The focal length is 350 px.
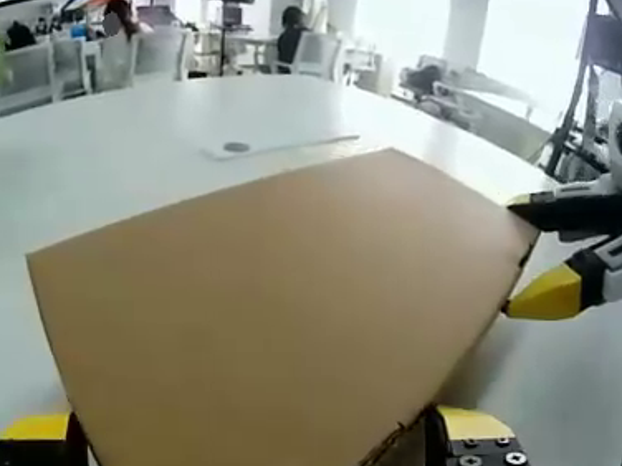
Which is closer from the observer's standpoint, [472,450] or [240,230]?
[472,450]

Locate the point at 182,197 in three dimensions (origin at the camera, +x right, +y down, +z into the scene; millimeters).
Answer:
(-139, -41, 366)

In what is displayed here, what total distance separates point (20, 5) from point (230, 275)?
20.904 ft

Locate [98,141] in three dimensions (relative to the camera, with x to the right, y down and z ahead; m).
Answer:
(-0.335, -0.158, 0.479)

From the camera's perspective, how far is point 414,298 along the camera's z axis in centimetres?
15.9

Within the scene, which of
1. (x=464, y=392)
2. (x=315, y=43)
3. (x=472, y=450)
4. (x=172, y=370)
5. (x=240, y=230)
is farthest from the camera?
(x=315, y=43)

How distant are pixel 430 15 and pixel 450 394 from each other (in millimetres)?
5275

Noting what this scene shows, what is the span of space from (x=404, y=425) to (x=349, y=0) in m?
5.89

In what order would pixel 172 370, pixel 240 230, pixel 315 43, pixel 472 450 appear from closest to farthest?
pixel 472 450 < pixel 172 370 < pixel 240 230 < pixel 315 43

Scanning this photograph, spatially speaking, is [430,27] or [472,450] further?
[430,27]

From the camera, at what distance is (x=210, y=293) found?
136 mm

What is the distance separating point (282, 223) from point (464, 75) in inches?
189.31

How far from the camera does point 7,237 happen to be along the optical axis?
257mm

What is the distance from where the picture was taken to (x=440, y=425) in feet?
0.31

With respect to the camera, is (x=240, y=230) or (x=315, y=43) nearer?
(x=240, y=230)

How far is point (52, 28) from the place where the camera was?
3692 mm

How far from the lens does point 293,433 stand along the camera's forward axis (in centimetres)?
9.4

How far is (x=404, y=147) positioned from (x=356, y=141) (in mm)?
98

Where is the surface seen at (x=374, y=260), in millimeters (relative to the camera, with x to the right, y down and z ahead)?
(33, 13, 177)

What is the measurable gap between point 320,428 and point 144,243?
0.12m

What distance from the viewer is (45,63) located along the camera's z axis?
1513 millimetres

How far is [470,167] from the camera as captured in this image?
0.62 metres

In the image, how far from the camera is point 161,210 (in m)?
0.18
